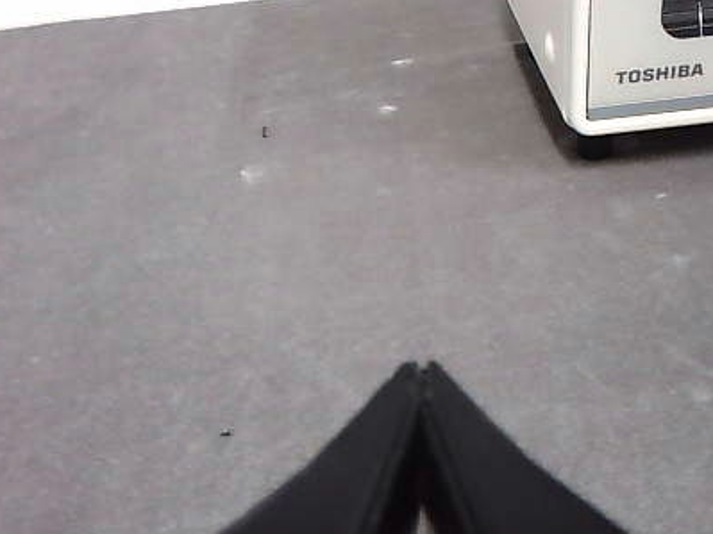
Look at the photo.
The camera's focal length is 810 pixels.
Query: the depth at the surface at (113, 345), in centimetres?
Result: 34.2 cm
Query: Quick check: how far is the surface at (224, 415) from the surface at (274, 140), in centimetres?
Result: 21.9 cm
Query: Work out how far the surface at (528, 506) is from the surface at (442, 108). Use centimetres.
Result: 42.6 cm
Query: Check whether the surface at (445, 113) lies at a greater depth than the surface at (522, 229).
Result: yes
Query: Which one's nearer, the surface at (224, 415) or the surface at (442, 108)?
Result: the surface at (224, 415)
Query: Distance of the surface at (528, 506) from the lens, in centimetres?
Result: 8.5 cm
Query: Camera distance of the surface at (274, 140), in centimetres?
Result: 47.9 cm
